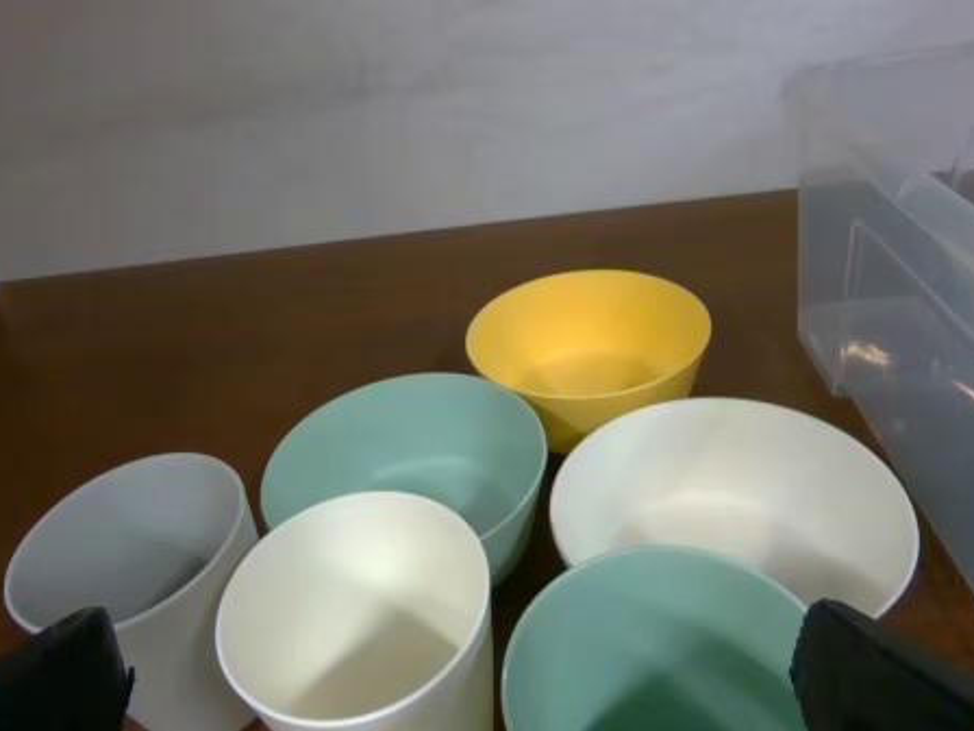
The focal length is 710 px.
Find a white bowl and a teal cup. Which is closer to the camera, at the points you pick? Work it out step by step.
White bowl: pixel (714, 475), depth ≈ 29.6 cm
Teal cup: pixel (655, 634), depth ≈ 20.2 cm
Comparison: 20.2 < 29.6
Closer: teal cup
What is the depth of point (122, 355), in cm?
51.4
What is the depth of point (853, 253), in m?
0.299
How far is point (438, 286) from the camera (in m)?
0.521
